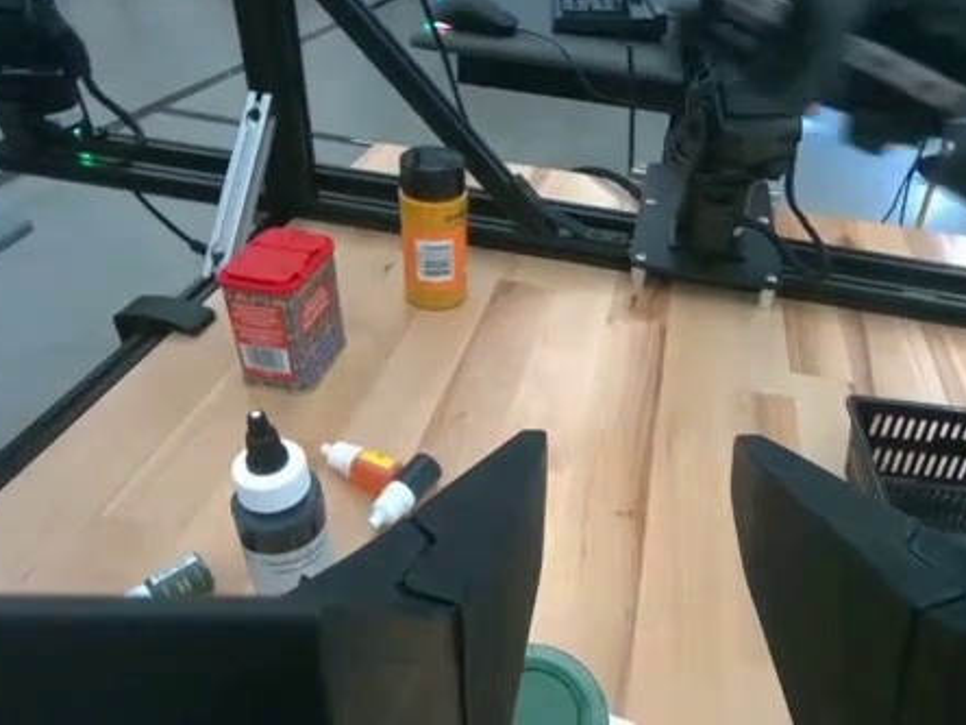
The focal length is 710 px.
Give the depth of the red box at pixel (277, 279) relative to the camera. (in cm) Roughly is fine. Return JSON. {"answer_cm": 40}
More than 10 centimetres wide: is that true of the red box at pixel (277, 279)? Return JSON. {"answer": false}
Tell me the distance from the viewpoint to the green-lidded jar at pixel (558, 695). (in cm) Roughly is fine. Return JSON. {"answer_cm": 20}
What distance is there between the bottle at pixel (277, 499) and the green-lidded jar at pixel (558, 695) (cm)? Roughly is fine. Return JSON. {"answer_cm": 14}
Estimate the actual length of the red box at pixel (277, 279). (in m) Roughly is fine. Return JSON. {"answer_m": 0.10}
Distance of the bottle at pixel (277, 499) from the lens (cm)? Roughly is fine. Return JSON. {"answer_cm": 27}
